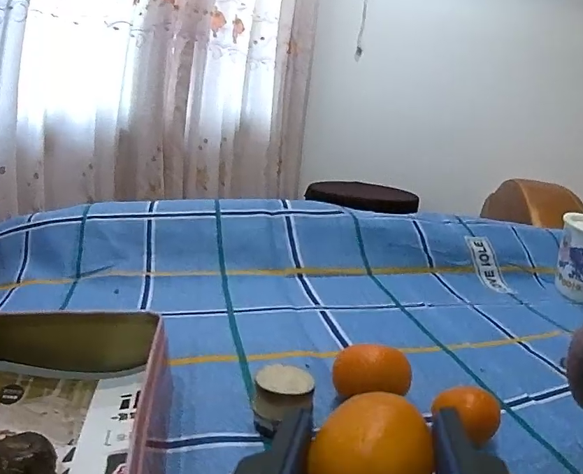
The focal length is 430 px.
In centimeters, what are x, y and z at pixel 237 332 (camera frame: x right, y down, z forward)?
(-4.2, 7.1, 31.8)

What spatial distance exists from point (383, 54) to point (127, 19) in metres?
1.69

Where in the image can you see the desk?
(523, 282)

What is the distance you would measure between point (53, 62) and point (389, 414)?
1270mm

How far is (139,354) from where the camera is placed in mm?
250

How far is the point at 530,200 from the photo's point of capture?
136.1 cm

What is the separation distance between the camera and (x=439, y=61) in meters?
2.34

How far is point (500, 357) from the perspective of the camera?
0.29 metres

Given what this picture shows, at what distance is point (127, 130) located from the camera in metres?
1.36

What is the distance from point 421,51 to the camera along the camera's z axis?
92.99 inches

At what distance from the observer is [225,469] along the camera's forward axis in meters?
0.18

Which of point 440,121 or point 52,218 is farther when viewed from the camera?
point 440,121

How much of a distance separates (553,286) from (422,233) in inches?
7.55

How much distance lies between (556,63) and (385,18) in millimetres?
1075

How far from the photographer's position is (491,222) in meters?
0.53

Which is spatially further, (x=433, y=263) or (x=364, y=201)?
(x=364, y=201)

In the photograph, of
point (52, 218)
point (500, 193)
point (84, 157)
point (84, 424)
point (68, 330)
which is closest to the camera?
point (84, 424)

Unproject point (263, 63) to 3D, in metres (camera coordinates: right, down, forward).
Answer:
(-0.171, -0.900, 2.099)
